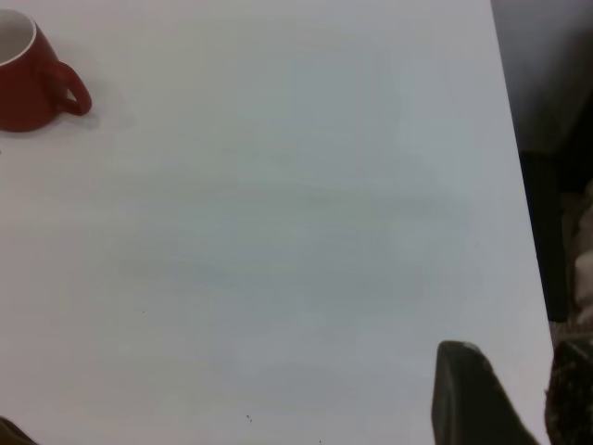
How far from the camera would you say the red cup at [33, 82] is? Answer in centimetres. about 49.7 cm
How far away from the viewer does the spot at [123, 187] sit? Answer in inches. about 20.6 in
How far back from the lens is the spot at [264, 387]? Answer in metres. about 0.441 m
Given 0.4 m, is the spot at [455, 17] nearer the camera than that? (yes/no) no
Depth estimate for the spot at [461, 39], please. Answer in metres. about 0.636 m
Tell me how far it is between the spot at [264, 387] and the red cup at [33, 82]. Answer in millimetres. about 328 mm
